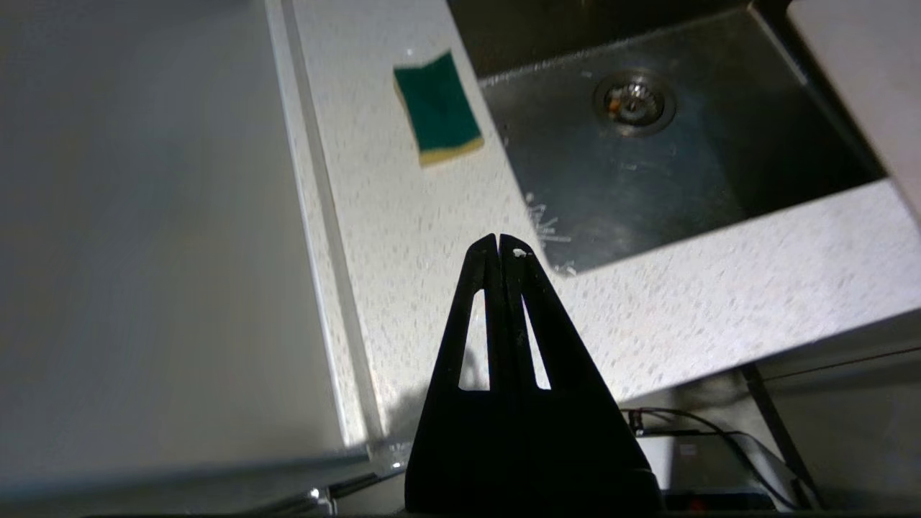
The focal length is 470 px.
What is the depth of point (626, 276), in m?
0.372
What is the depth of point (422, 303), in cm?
36.2
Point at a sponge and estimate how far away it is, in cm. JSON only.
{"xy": [437, 108], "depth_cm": 41.4}
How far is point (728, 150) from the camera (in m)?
0.661
